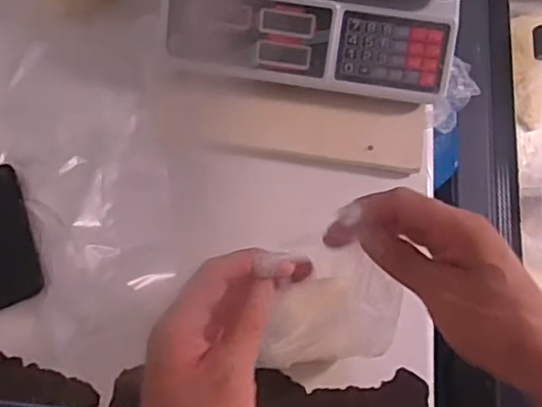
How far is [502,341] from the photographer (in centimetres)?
36.1

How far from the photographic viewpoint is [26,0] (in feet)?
2.431

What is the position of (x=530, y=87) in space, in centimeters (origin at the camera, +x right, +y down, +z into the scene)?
(42.3, -19.0, 95.6)

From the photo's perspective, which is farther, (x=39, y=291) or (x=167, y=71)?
(x=167, y=71)

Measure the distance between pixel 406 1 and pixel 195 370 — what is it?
458 millimetres

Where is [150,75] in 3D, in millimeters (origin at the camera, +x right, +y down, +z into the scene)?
(-145, -156, 720)

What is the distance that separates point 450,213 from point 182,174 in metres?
0.371

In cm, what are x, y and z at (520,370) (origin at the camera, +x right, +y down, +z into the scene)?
(14.4, 9.4, 36.0)

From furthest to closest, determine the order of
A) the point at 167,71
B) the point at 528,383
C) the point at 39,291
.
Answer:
the point at 167,71 → the point at 39,291 → the point at 528,383

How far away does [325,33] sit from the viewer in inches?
25.45

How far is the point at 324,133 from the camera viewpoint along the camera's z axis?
0.691 metres

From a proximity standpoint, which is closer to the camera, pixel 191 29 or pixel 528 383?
pixel 528 383

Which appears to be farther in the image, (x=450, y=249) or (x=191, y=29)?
(x=191, y=29)

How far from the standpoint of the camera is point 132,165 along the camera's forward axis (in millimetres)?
675

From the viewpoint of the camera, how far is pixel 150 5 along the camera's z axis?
2.442ft

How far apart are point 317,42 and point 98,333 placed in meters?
0.385

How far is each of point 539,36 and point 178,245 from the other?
55.4 cm

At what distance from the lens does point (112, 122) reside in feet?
2.301

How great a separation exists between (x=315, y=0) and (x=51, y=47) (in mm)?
339

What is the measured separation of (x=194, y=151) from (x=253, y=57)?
126mm

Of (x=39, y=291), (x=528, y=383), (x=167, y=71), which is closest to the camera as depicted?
(x=528, y=383)

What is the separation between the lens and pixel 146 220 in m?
0.674

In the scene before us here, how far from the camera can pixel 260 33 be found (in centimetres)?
65.2
